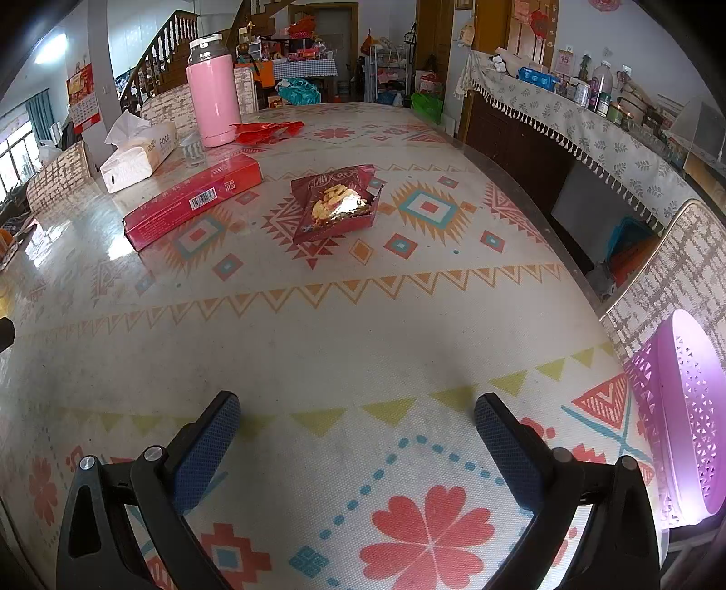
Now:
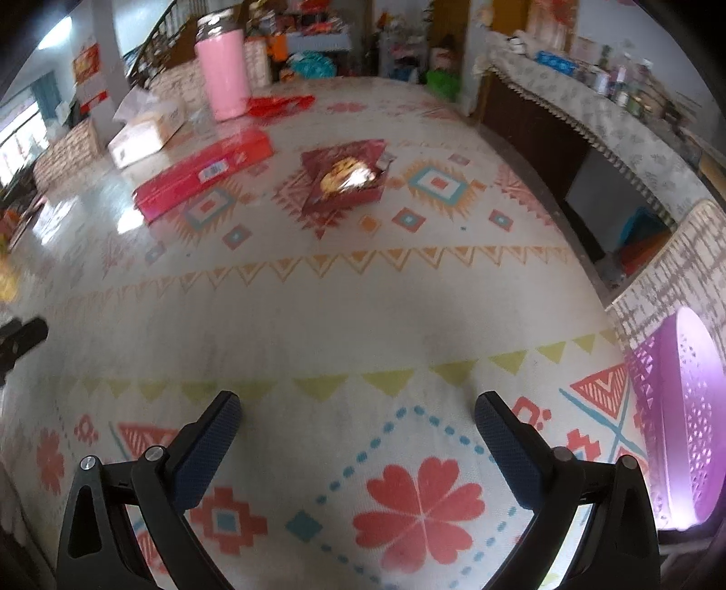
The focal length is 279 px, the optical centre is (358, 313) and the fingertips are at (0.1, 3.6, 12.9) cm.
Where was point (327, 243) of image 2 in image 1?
[320, 272]
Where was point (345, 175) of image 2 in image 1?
[336, 202]
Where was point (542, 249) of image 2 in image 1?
[535, 267]
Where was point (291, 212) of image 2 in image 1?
[282, 241]
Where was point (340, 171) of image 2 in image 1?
[330, 198]
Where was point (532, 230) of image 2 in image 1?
[524, 248]
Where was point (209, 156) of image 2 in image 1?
[199, 183]
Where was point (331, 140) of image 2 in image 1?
[320, 167]
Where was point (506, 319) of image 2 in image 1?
[503, 340]
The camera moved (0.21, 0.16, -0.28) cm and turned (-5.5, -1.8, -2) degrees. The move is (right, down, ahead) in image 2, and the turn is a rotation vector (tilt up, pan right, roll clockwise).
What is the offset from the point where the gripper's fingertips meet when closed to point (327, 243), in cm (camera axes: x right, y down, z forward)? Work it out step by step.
Same point in image 1: (320, 272)
Lens distortion: small
With the camera's turn undone = (320, 272) rotated by (5.5, 1.8, 2) degrees = (330, 243)
Shift in x = 330 − 327 = 3 px, too small to triangulate
Depth ≈ 16.3 cm
Right of the camera = (x − centre x) × depth / focal length = (327 − 358) × 16.3 / 279 = -1.8 cm
Down from the camera = (y − centre y) × depth / focal length = (243 − 313) × 16.3 / 279 = -4.1 cm
From the fingertips = (right, down, depth) − fingertips = (-1.8, -4.1, 16.3) − (0.1, 3.6, 12.9) = (-1.9, -7.7, 3.4) cm
If I closed now, would that point be between the fingertips? no
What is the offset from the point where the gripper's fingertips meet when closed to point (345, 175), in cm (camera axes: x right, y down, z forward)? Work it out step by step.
Same point in image 1: (336, 202)
Lens distortion: small
With the camera's turn undone = (336, 202) rotated by (5.5, 1.8, 2) degrees = (349, 169)
Shift in y = 169 − 175 = -6 px, too small to triangulate
Depth ≈ 14.9 cm
Right of the camera ≈ -0.8 cm
Down from the camera ≈ -8.1 cm
From the fingertips = (right, down, depth) − fingertips = (-0.8, -8.1, 14.9) − (0.1, 3.6, 12.9) = (-0.9, -11.7, 2.0) cm
If I closed now, would that point be between the fingertips? no
